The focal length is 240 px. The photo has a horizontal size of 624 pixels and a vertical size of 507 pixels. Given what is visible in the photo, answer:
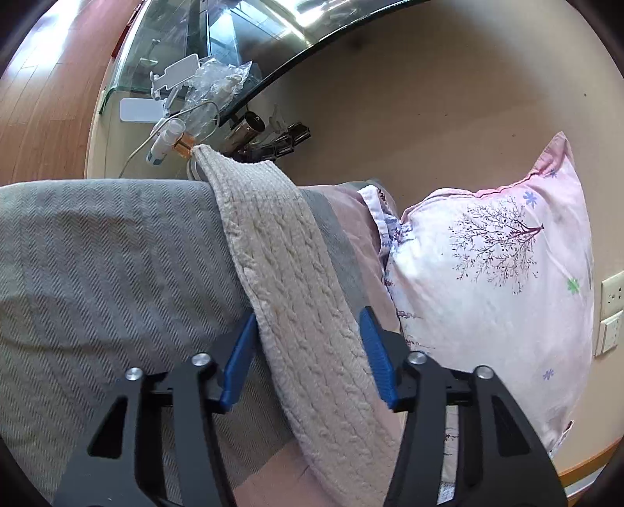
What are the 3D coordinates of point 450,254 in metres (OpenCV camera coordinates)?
(0.158, -0.001, 0.236)

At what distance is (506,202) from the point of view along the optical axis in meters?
0.218

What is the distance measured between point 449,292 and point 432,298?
0.020m

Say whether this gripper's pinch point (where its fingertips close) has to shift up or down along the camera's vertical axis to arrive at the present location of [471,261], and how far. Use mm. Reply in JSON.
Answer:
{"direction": "up", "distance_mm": 28}

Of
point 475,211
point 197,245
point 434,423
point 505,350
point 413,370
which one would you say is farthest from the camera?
point 475,211

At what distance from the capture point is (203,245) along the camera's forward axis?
0.084m

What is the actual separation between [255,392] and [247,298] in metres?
0.039

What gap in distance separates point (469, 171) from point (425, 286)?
0.248m

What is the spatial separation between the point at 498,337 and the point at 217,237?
0.916 feet

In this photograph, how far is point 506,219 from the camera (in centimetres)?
20.9

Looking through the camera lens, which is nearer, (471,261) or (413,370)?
(413,370)

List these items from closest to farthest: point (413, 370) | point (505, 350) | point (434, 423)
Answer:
1. point (434, 423)
2. point (413, 370)
3. point (505, 350)

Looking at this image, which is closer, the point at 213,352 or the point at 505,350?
the point at 213,352

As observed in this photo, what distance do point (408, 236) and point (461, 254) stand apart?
2.70 inches

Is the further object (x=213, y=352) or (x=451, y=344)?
(x=451, y=344)

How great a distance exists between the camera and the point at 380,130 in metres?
0.401

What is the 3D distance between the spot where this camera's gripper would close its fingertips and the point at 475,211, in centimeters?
24.3

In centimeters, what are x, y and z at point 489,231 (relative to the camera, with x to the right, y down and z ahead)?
(20.6, -2.7, 21.8)

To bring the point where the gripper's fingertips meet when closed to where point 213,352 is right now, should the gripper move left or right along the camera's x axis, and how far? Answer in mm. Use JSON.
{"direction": "left", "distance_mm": 31}

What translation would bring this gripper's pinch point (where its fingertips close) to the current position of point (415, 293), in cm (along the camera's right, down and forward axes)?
(11.9, 0.8, 11.9)

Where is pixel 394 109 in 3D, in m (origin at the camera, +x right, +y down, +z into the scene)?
(0.161, -0.277, 0.374)

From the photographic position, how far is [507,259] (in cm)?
19.8

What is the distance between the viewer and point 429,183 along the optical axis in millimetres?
375

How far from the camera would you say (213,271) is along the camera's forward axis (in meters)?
0.085

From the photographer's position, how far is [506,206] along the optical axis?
0.707 feet

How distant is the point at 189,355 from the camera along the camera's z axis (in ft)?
0.220

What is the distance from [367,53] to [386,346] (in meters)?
0.526
